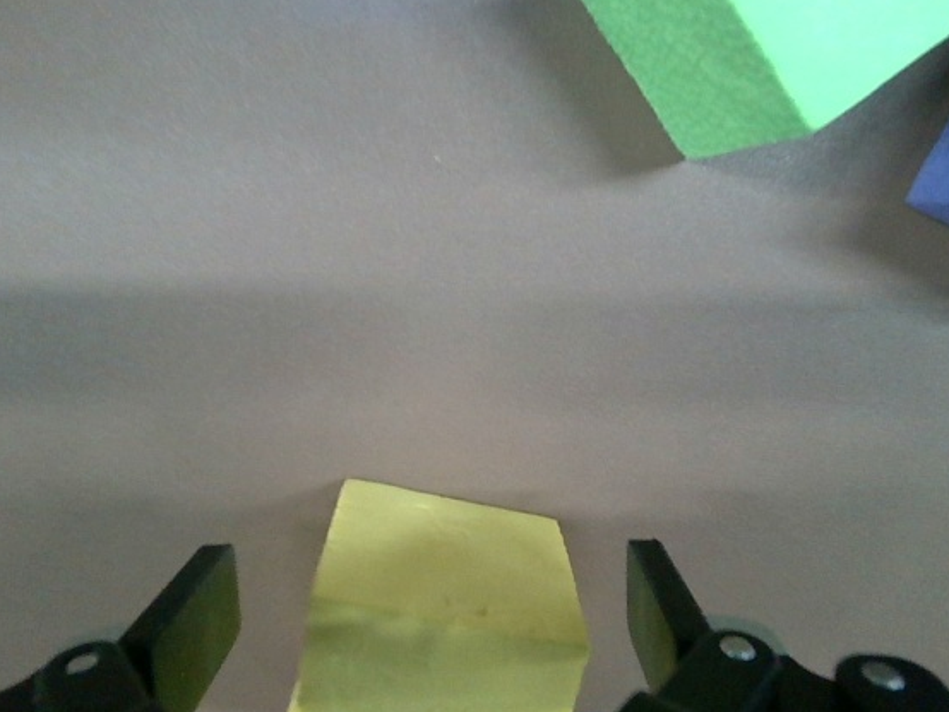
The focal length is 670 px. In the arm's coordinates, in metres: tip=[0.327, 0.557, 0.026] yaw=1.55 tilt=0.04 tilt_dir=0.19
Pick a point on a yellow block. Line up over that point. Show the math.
Yellow block: pixel (446, 615)
Going straight down, the gripper lands at: (434, 551)
Gap right in the image ≈ 0.003 m
Gap up in the image ≈ -0.001 m
Image right, in the arm's axes = (cos(yaw), sin(yaw)) = (cos(1.55), sin(1.55)) = (0.021, 1.000)
Image up, in the arm's axes = (-sin(yaw), cos(yaw)) = (-1.000, 0.021)
Move = gap right × image right + gap up × image up = 0.003 × (0.021, 1.000) + (-0.001) × (-1.000, 0.021) = (0.001, 0.003) m
New position = tip + move = (0.327, 0.557) + (0.001, 0.003) = (0.328, 0.560) m
Distance to move = √(0.001² + 0.003²) = 0.003 m
Already lined up (within 0.02 m)? 0.003 < 0.02, so yes
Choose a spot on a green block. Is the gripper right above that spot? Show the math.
Green block: pixel (754, 16)
Going straight down, the gripper lands at: (434, 551)
Gap right in the image ≈ 0.061 m
Gap up in the image ≈ 0.117 m
Image right, in the arm's axes = (cos(yaw), sin(yaw)) = (cos(1.55), sin(1.55)) = (0.021, 1.000)
Image up, in the arm's axes = (-sin(yaw), cos(yaw)) = (-1.000, 0.021)
Move = gap right × image right + gap up × image up = 0.061 × (0.021, 1.000) + 0.117 × (-1.000, 0.021) = (-0.116, 0.063) m
New position = tip + move = (0.327, 0.557) + (-0.116, 0.063) = (0.211, 0.620) m
Distance to move = √((-0.116)² + 0.063²) = 0.132 m
Lined up (within 0.02 m)? 0.132 ≥ 0.02, so no
